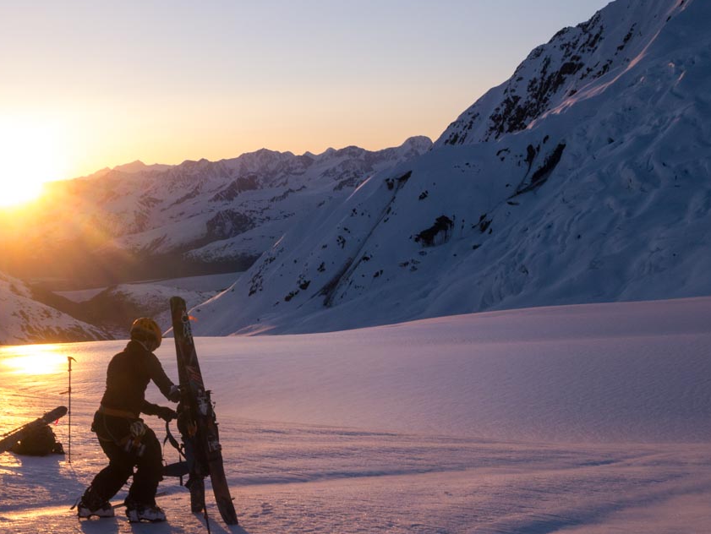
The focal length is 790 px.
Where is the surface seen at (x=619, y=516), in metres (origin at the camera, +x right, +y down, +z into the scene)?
(2.45, 2.36, 7.57)

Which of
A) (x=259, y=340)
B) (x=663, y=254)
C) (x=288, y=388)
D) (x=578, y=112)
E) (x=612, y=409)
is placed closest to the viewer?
(x=612, y=409)

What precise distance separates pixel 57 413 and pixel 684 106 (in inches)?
2115

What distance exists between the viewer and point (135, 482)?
677 centimetres

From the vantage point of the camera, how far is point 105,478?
6.68 m

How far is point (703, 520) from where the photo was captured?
738 centimetres

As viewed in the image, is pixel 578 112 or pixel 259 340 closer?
pixel 259 340

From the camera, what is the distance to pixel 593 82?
257 ft

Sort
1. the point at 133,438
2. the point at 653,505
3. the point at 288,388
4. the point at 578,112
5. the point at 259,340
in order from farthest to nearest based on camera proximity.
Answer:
1. the point at 578,112
2. the point at 259,340
3. the point at 288,388
4. the point at 653,505
5. the point at 133,438

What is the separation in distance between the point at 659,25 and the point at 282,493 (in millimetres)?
80024

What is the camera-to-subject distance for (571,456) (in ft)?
36.2

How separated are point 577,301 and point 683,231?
685cm

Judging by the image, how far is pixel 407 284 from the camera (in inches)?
2595

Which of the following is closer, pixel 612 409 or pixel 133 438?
pixel 133 438

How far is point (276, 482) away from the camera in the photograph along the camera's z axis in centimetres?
875

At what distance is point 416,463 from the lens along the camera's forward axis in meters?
10.2

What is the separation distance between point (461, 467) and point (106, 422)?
5.06 m

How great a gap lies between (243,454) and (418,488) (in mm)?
2925

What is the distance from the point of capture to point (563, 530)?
6982 millimetres

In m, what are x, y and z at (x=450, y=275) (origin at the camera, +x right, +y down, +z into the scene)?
(7.13, 0.73, 62.21)

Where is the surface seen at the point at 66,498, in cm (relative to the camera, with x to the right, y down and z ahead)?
(-290, 232, 749)

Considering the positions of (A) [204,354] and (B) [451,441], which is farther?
(A) [204,354]

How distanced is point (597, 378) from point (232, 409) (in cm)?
774
